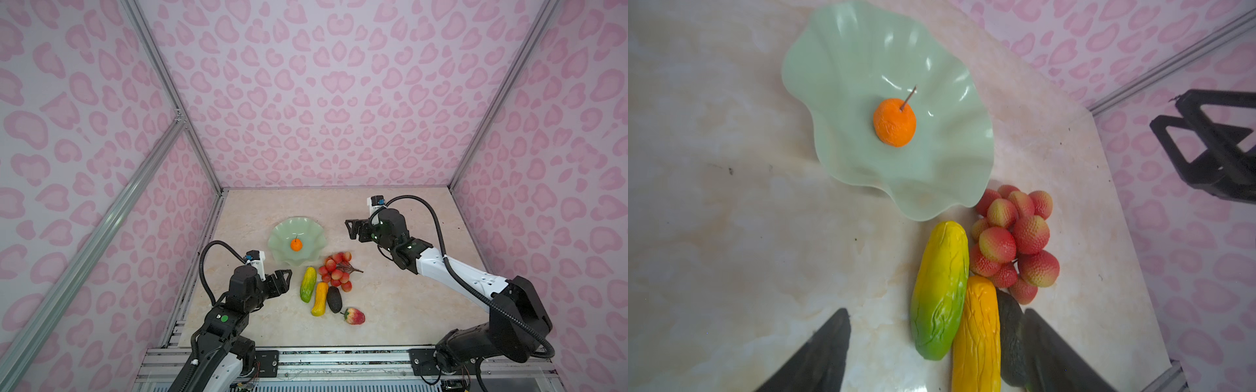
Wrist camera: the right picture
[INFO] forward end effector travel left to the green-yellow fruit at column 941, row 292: 7.9 centimetres
